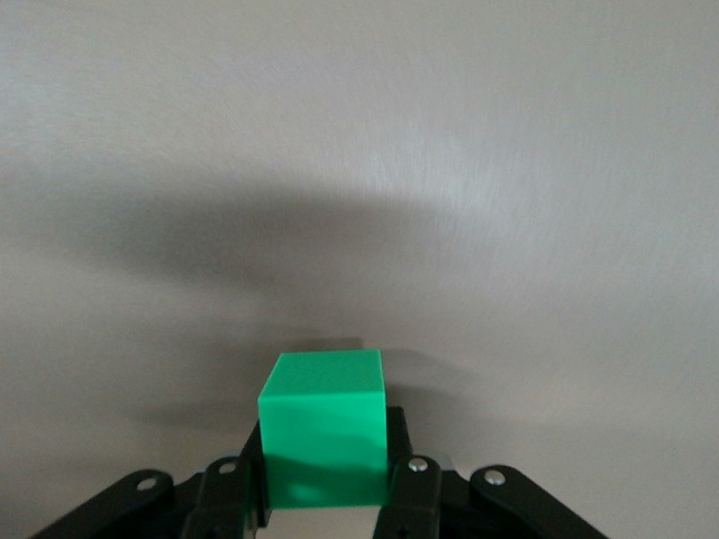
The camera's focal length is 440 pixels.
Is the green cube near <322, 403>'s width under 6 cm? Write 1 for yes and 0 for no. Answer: 1
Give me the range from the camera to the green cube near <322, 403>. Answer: That's 11.7 cm.
